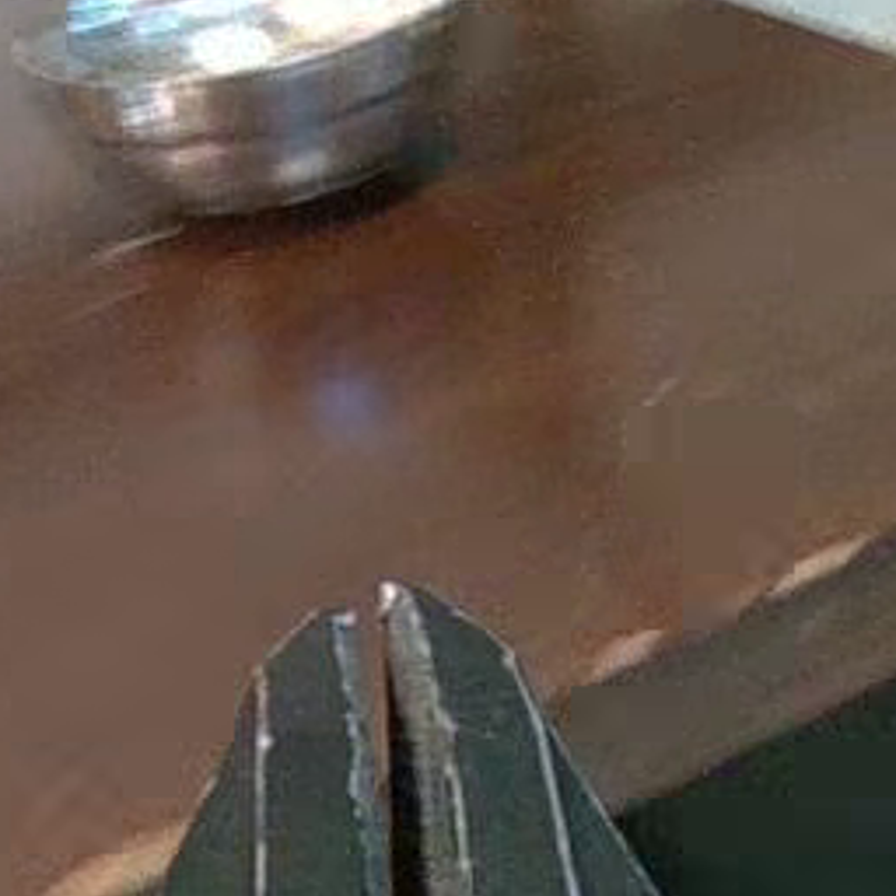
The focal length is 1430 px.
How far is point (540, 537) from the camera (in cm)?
34.4
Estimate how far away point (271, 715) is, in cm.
9.1
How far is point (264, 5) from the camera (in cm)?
54.8
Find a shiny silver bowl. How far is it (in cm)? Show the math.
Pixel: (253, 75)
Edges: (64, 100), (451, 42)
Size in pixels = √((451 - 64)² + (100 - 42)²) = 391 px
Physical size ≈ 13.0 cm
Distance from the camera = focal length · physical size / size in pixels = 1430 · 13.0 / 391 = 47.5 cm
